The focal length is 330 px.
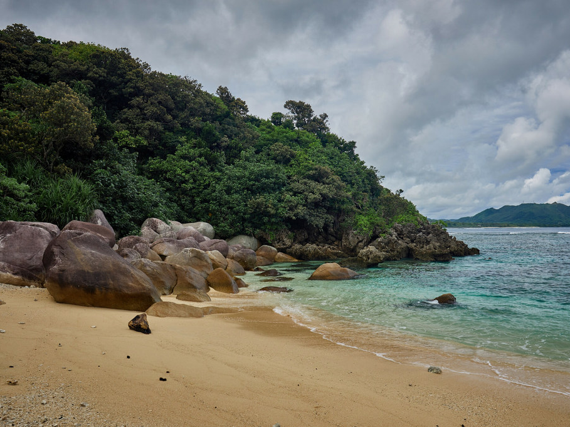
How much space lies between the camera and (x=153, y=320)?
616 centimetres

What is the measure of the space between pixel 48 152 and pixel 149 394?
1931 cm

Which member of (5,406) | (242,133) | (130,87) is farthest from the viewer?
(242,133)

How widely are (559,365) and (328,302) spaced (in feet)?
20.4

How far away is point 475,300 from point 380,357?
7.63m

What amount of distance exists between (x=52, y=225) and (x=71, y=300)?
408cm

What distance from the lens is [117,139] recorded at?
26.3 m

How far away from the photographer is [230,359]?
4379 millimetres

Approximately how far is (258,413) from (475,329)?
671cm

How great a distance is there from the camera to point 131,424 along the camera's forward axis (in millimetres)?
2330

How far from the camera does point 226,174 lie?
93.9 feet

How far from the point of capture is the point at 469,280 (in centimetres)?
1606

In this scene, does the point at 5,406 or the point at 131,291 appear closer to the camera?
the point at 5,406

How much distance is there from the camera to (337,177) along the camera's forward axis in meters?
31.7

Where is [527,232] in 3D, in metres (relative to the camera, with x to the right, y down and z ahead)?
(57.38, 4.52, 75.98)

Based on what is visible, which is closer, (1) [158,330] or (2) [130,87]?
(1) [158,330]

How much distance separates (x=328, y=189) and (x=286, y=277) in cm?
1514

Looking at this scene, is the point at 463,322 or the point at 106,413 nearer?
the point at 106,413

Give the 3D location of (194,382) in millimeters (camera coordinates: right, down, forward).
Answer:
(-912, 1719, 3342)

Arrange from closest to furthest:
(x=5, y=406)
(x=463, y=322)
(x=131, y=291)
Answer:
(x=5, y=406), (x=131, y=291), (x=463, y=322)

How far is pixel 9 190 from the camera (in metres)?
12.4

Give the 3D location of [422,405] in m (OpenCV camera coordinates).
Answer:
(1.47, 2.04, 3.45)

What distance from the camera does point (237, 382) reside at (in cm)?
356
